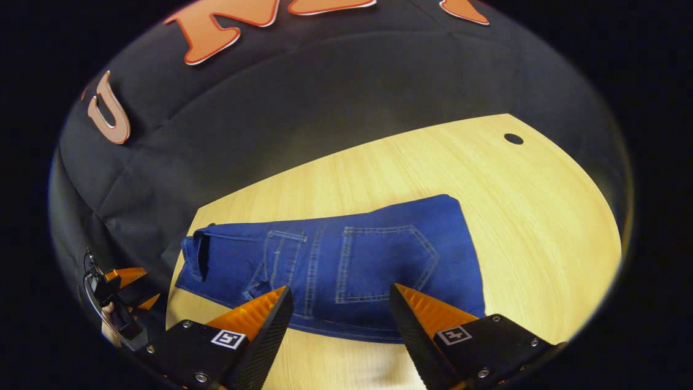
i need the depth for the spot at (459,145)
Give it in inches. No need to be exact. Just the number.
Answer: 16
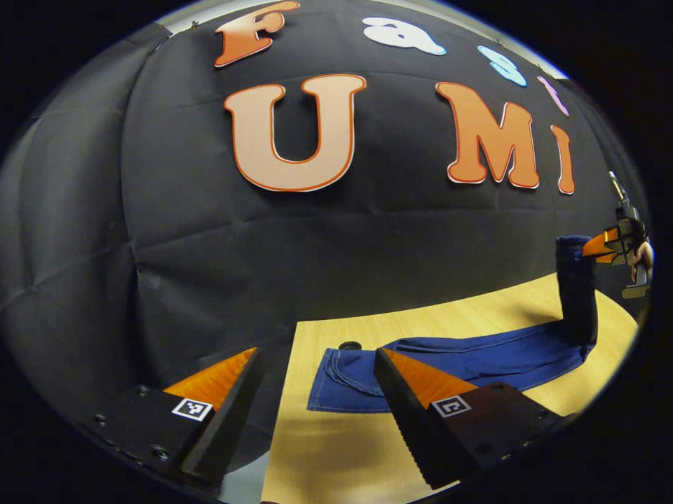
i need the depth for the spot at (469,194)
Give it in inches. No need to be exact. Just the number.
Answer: 19
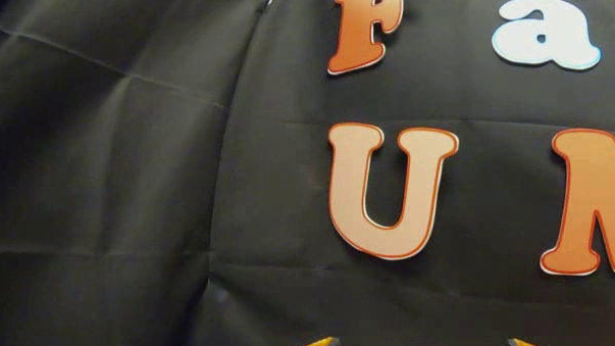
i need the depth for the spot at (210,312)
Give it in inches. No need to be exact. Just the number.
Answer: 32
